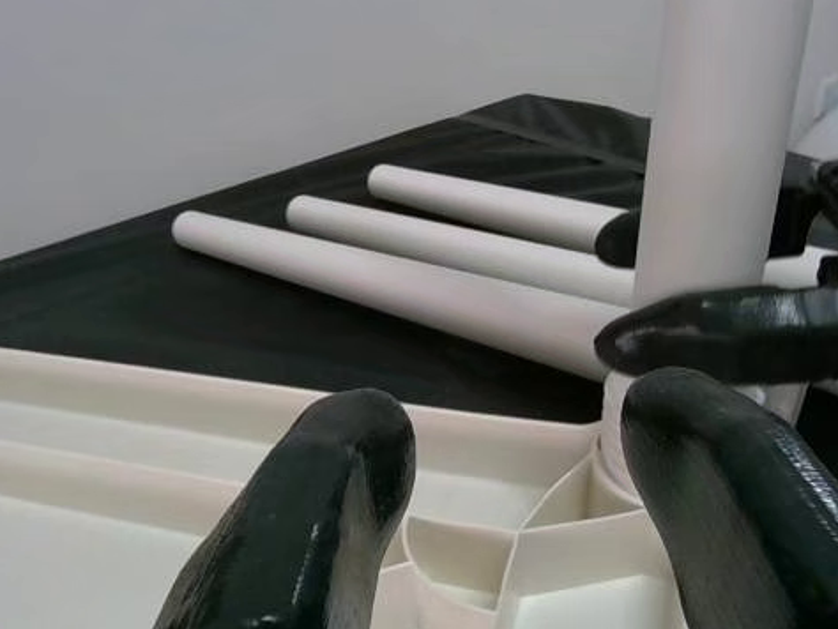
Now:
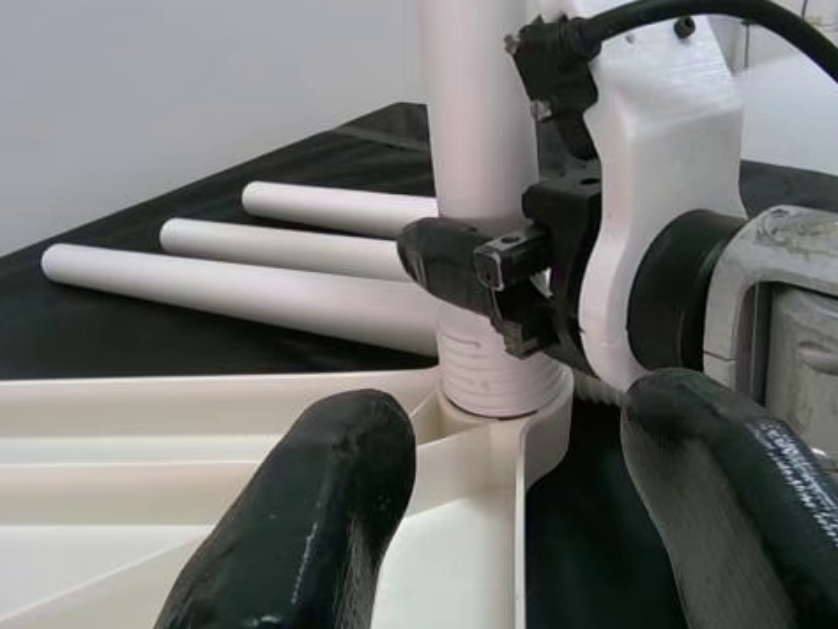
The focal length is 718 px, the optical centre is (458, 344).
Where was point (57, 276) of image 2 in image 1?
[188, 244]
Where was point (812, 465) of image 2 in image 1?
on the gripper
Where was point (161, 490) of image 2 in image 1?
hidden
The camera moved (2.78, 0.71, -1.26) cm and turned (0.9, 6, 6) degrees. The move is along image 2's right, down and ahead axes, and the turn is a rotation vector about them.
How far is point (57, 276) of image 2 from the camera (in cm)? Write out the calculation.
In image 1: (188, 244)
Lens distortion: small
Corrected for the turn = (188, 244) rotated by (-0.9, -6, -6) degrees = (90, 285)
Disparity in x = 90 - 57 = 33 px
Pixels from centre = 90 - 458 = -368 px
Depth = (focal length · move right - pixels from centre · move ahead) / disparity = (718 · 2.78 - (-368) · (-1.26)) / 33 = (1996.04 - 463.68) / 33 = 1532.36 / 33 = 46.4 cm
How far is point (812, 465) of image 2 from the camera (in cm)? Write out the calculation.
In image 1: it moves with the camera, so can't triangulate
Depth by eye ≈ 7.0 cm
